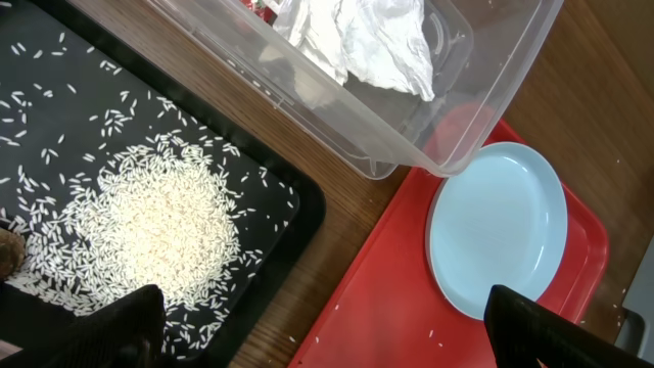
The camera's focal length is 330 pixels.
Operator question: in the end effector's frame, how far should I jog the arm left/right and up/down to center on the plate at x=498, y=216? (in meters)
Go 0.185 meters to the right and 0.116 meters down.

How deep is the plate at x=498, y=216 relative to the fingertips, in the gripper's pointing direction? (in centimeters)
23.7 centimeters or so.

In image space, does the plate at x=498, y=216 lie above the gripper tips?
Yes.

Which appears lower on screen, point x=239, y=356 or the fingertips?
Point x=239, y=356 is lower in the frame.

